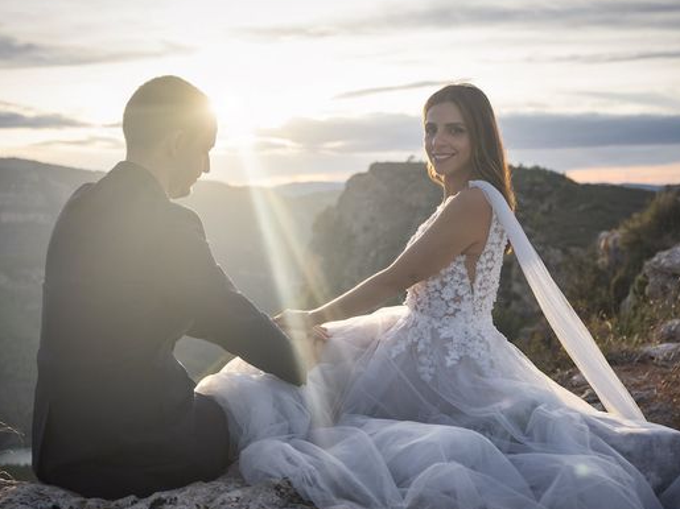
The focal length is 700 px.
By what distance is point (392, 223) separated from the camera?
53.1 metres

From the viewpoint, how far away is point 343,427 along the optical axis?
3.45m

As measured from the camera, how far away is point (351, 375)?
3.96 meters

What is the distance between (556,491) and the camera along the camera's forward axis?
2906 millimetres

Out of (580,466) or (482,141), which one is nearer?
(580,466)

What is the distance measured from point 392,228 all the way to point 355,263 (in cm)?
393

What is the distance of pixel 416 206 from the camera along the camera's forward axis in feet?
170

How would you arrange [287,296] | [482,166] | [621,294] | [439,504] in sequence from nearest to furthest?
[439,504]
[482,166]
[621,294]
[287,296]

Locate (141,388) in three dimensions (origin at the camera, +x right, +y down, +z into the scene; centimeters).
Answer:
(-86, 58, 300)

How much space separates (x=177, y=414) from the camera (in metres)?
3.12

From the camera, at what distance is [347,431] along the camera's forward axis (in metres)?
3.38

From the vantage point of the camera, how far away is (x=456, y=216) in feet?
13.5

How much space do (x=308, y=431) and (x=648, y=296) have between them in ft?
31.5

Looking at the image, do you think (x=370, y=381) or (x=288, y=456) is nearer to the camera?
(x=288, y=456)

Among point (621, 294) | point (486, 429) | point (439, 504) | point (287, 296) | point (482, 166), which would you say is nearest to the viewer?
point (439, 504)

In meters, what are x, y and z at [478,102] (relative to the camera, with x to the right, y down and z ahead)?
(0.86, -0.95, 4.32)

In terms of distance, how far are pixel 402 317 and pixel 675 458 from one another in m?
1.70

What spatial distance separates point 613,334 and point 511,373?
18.9 ft

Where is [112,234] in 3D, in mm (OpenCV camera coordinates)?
(-934, -84, 2853)

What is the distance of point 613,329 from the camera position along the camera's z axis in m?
9.20

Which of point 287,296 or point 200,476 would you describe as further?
point 287,296

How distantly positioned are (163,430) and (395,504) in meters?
1.07

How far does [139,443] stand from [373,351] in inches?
60.4
